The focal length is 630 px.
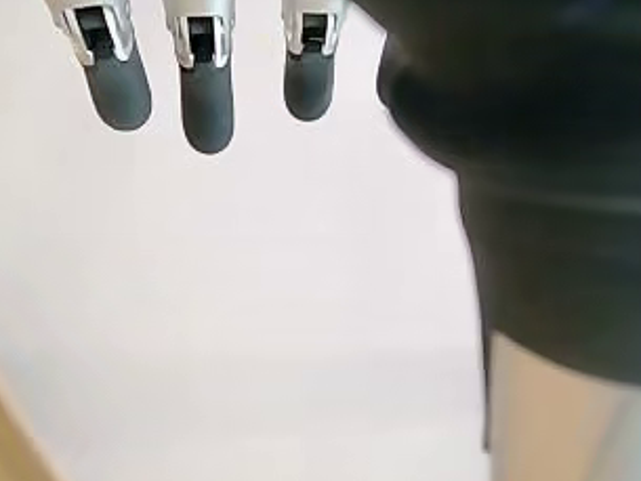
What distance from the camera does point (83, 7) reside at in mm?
114

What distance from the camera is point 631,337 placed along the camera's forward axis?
0.195 feet

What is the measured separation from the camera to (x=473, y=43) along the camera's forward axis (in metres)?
0.052

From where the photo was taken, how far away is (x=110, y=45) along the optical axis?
0.410ft

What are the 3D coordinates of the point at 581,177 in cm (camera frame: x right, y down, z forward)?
(2.0, -0.5, 5.2)

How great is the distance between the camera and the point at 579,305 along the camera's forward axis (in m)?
0.060

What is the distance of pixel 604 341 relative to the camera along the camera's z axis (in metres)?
0.061

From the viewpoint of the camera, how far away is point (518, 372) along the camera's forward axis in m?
0.068

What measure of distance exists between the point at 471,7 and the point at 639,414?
0.041 metres

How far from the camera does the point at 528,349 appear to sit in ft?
0.214

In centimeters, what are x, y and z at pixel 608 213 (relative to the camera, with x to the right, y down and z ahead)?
(2.3, -0.2, 5.3)

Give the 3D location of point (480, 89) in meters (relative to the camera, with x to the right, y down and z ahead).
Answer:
(0.013, -0.013, 0.054)

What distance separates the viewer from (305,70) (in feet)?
0.484
